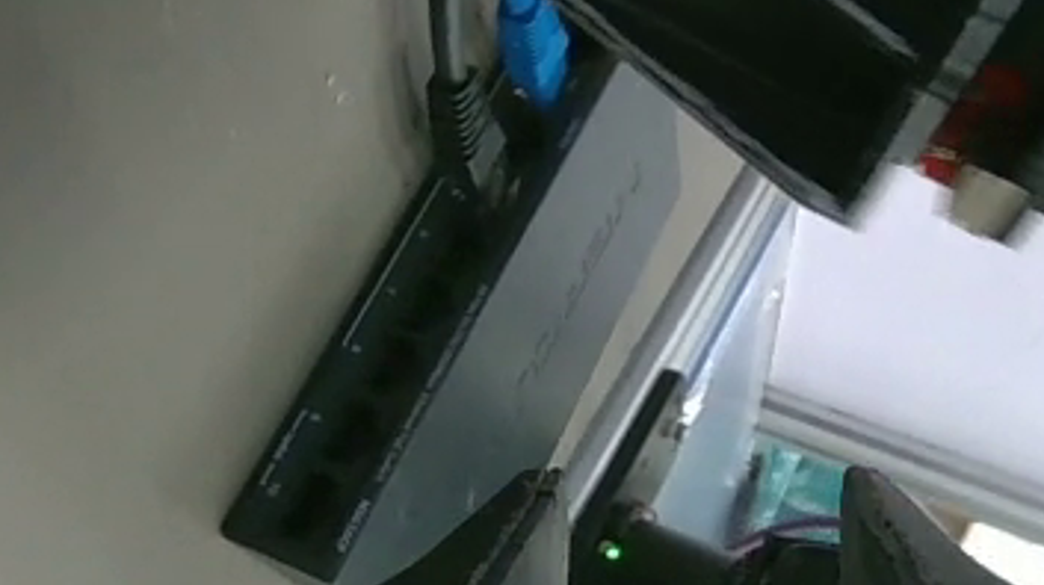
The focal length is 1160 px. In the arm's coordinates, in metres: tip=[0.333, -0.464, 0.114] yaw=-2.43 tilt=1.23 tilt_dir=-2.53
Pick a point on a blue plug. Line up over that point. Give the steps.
Blue plug: at (536, 45)
Where the gripper would land: (112, 301)
Error right in the image ≈ 0.105 m
Error up in the image ≈ -0.033 m (measured parallel to the ground, though from here the point appears above the landing spot)
Image right, in the arm's axes = (cos(yaw), sin(yaw)) = (cos(-2.43), sin(-2.43)) = (-0.757, -0.653)
Image up, in the arm's axes = (-sin(yaw), cos(yaw)) = (0.653, -0.757)
Move = error right · image right + error up · image up = 0.105 · (-0.757, -0.653) + (-0.033) · (0.653, -0.757) = (-0.101, -0.044) m
New position = tip + move = (0.333, -0.464) + (-0.101, -0.044) = (0.232, -0.508) m
Length of the move = √((-0.101)² + (-0.044)²) = 0.110 m
Lined up before the move (within 0.02 m)? 0.110 ≥ 0.02, so no
